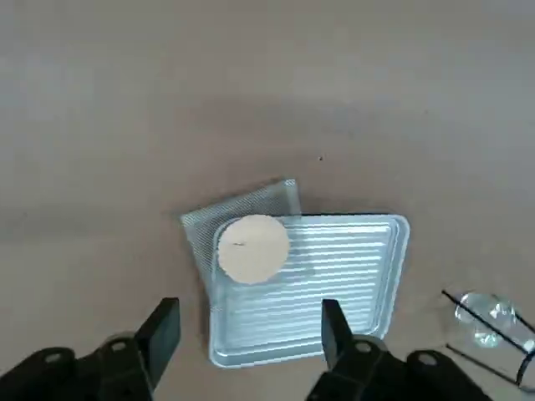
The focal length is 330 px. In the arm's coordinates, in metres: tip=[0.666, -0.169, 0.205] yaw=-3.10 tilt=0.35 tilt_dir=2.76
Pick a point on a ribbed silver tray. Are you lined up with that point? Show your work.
Ribbed silver tray: at (346, 256)
Going straight down, the gripper lands at: (201, 203)
Error right in the image ~ 0.180 m
Error up in the image ~ -0.088 m
Image right, in the arm's axes = (cos(yaw), sin(yaw)) = (cos(-3.10), sin(-3.10)) = (-0.999, -0.042)
Image up, in the arm's axes = (-sin(yaw), cos(yaw)) = (0.042, -0.999)
Move = error right * image right + error up * image up = 0.180 * (-0.999, -0.042) + (-0.088) * (0.042, -0.999) = (-0.184, 0.080) m
Goal = tip + move = (0.666, -0.169) + (-0.184, 0.080) = (0.482, -0.089) m
Length of the move = sqrt((-0.184)**2 + 0.080**2) = 0.201 m
Lined up (within 0.02 m)? 0.201 >= 0.02, so no
